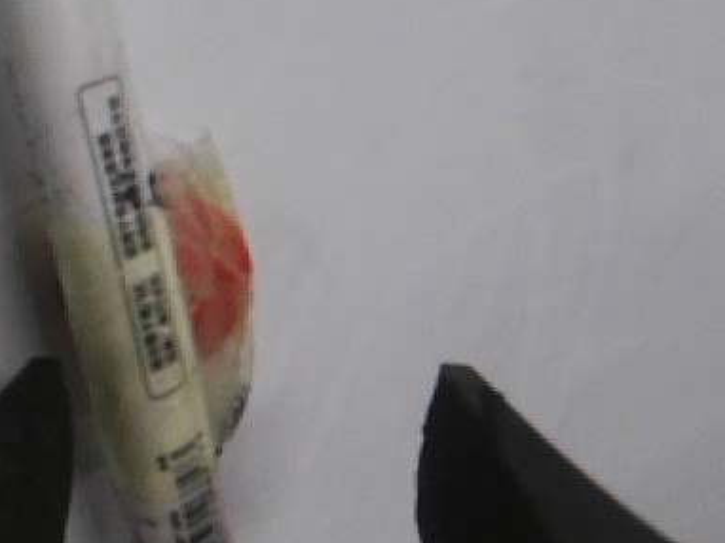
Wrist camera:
The marker at (93, 238) is located 1.2 inches from the end effector's fingertips.
